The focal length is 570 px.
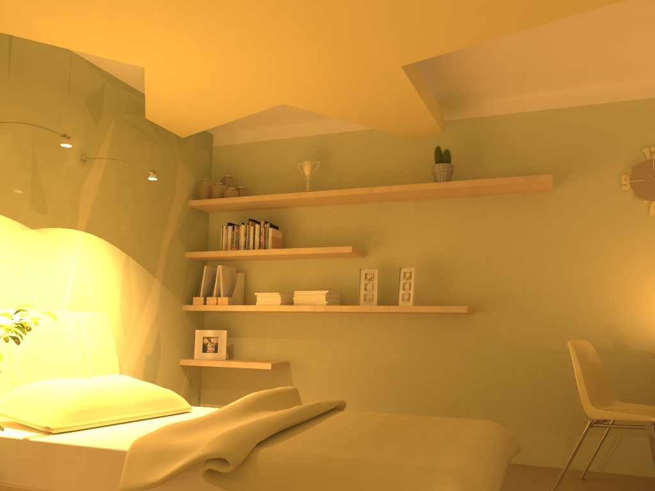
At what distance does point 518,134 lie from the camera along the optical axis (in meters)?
3.84

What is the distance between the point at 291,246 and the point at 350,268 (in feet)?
1.66

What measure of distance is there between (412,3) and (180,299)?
276cm

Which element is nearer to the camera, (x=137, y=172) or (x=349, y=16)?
(x=349, y=16)

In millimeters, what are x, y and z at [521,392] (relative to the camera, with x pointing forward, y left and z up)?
(3611, -1236, -938)

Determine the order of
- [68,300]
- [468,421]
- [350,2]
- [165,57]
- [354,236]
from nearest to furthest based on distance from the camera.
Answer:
[350,2]
[468,421]
[165,57]
[68,300]
[354,236]

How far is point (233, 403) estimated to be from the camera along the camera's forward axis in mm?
2544

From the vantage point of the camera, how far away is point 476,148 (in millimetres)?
3932

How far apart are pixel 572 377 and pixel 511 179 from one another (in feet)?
4.22

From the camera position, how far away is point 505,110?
12.8 ft

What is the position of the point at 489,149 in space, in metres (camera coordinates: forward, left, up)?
(3.90, -1.11, 0.66)

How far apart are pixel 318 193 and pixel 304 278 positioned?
681 mm

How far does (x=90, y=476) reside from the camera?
2.06 meters

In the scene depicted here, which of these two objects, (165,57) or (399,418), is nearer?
(399,418)

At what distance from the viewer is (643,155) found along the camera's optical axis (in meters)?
3.55

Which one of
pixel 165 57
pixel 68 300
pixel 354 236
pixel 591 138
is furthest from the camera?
pixel 354 236

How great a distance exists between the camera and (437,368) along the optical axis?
12.5 feet

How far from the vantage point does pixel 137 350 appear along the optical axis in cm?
375

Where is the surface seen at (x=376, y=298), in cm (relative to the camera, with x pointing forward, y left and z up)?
(386, -33, -36)

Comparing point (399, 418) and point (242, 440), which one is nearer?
point (242, 440)

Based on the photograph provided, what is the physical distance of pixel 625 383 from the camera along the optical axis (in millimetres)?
3413

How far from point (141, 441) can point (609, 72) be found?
10.8ft

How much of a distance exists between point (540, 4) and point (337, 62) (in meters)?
0.99
